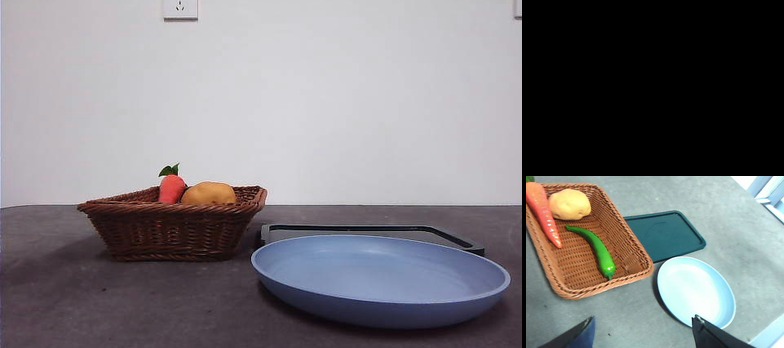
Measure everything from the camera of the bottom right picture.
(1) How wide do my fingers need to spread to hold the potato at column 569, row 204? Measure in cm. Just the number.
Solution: 8.5
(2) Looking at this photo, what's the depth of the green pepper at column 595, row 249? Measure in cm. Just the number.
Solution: 41.8
